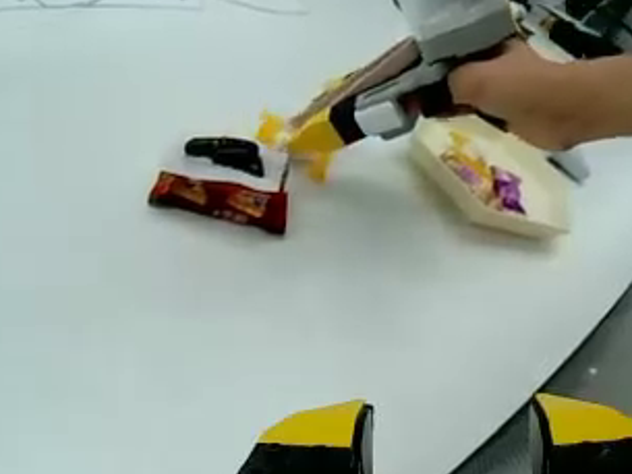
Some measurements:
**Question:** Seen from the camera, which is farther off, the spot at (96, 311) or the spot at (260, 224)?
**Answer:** The spot at (260, 224).

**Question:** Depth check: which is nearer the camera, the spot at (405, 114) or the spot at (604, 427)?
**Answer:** The spot at (604, 427).

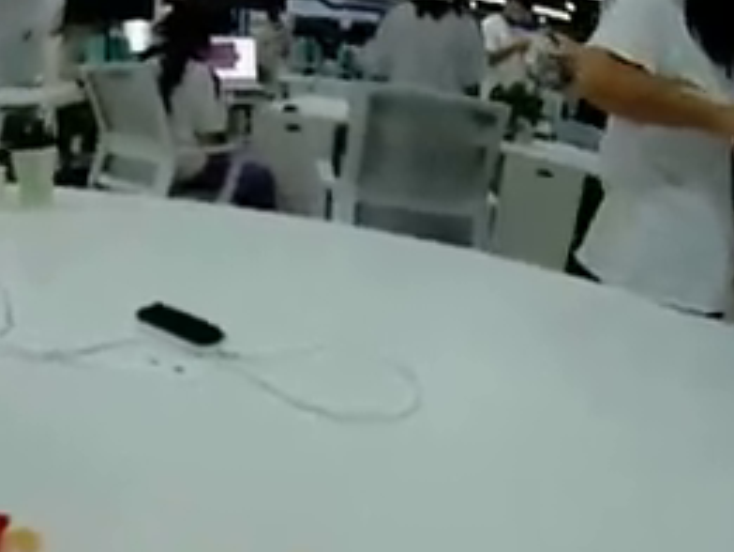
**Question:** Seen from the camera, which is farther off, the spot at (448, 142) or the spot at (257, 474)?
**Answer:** The spot at (448, 142).

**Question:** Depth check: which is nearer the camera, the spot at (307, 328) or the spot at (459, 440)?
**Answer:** The spot at (459, 440).

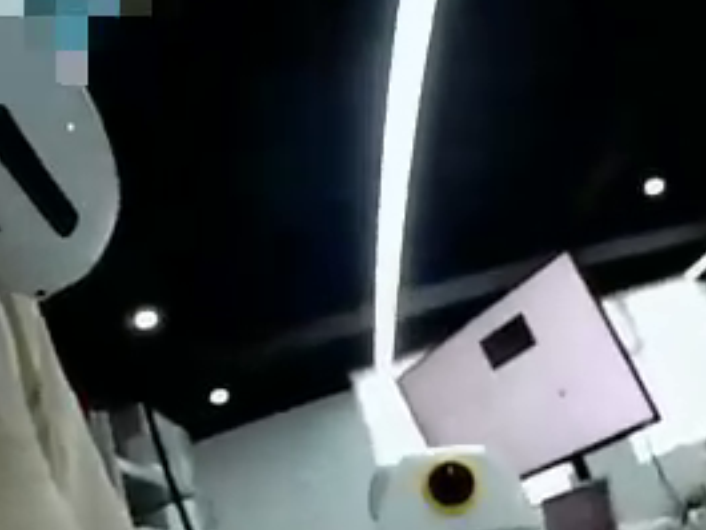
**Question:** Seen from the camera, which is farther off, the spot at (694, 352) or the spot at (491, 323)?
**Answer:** The spot at (694, 352).

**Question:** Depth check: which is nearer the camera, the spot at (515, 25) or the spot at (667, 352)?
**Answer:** The spot at (515, 25).

